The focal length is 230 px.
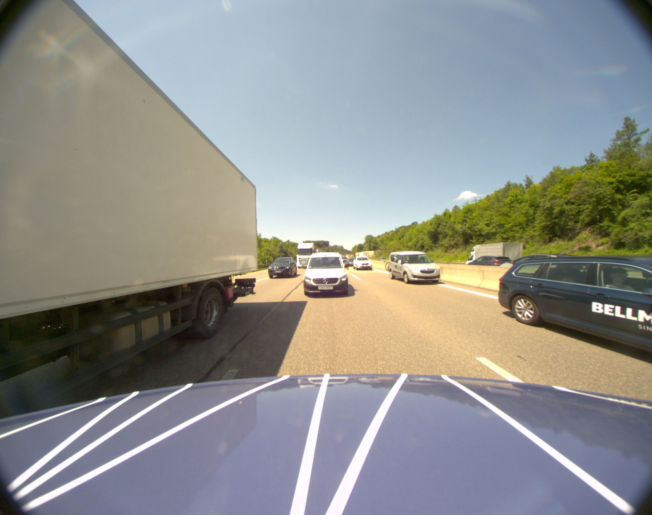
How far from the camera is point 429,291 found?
34.2ft

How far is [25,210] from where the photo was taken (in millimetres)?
1745

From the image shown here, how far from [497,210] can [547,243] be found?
1704cm

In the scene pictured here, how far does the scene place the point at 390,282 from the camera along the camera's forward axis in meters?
14.3

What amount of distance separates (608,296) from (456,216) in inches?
2967

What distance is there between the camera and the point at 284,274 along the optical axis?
17796 millimetres

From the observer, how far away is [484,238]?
52.5 m

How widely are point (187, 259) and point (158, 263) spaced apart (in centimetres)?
64

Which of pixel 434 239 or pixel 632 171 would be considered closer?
pixel 632 171

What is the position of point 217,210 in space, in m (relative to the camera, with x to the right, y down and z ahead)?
(-2.34, -1.06, 4.87)

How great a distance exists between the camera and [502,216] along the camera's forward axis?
45.9 meters

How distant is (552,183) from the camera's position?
128 feet

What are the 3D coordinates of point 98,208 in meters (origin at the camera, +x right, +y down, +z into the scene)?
(-2.31, -0.52, 2.31)

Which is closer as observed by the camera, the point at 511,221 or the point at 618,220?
the point at 618,220

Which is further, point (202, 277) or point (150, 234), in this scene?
point (202, 277)

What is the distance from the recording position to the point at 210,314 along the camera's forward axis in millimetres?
4763

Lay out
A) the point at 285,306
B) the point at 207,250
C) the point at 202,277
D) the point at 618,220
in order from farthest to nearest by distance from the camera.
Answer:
the point at 618,220
the point at 285,306
the point at 207,250
the point at 202,277

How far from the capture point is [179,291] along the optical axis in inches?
139

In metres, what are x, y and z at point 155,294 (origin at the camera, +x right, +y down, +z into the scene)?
(-2.28, 0.45, 3.04)

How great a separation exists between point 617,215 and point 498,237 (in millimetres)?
17738

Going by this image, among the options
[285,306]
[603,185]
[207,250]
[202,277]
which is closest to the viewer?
[202,277]

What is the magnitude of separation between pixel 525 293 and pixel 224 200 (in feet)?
22.2

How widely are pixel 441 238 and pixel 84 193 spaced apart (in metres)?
78.1
